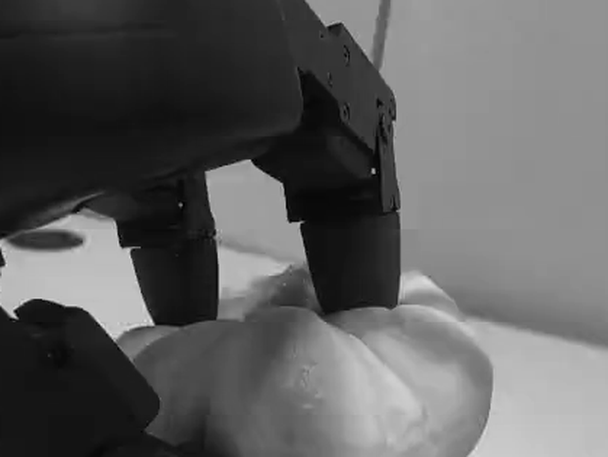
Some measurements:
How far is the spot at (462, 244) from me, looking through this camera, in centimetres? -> 45.9 centimetres
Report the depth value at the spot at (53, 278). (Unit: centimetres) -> 42.7 centimetres
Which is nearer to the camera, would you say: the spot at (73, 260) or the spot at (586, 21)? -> The spot at (586, 21)
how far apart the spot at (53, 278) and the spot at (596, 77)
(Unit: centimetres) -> 41.6 centimetres
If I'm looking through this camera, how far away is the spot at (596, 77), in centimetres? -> 39.9 centimetres
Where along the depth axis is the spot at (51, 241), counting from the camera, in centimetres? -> 51.4 centimetres
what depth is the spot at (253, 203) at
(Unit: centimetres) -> 53.6 centimetres
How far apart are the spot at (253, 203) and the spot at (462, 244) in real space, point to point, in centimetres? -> 19.4 centimetres
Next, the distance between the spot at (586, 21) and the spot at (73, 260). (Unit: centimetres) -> 42.4 centimetres
